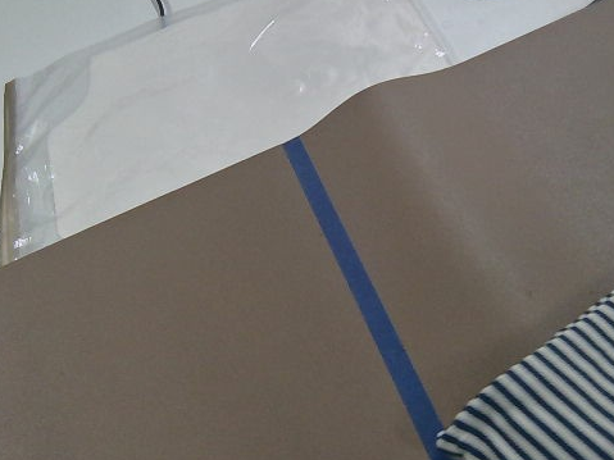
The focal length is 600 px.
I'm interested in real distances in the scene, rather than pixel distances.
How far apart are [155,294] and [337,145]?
0.387 ft

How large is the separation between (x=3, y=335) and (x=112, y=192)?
0.619 ft

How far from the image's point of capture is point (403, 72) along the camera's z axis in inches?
18.61

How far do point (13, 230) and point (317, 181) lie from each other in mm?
288

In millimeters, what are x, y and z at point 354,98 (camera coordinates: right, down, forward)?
(25, -70, 320)

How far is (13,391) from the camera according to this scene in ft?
0.927

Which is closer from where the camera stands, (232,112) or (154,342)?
(154,342)

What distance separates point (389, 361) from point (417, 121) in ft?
0.421

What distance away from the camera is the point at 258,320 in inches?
10.69

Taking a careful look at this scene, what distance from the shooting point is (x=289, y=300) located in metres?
0.273

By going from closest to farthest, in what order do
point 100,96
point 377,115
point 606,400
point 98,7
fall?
1. point 606,400
2. point 377,115
3. point 100,96
4. point 98,7

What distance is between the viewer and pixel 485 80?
0.313 m

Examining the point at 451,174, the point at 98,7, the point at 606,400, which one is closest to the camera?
the point at 606,400

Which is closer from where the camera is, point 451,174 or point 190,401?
point 190,401

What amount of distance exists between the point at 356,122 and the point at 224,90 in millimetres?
220

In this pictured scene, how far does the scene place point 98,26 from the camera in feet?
1.930

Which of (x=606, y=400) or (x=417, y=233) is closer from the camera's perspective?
(x=606, y=400)

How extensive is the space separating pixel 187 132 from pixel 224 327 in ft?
0.829

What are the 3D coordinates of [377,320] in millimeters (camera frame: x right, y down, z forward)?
(31, 40, 257)

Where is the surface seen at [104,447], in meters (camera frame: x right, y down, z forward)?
(-0.087, 0.094, 0.258)

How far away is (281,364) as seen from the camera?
0.258m

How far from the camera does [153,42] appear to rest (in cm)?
55.7

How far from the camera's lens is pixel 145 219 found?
317 mm
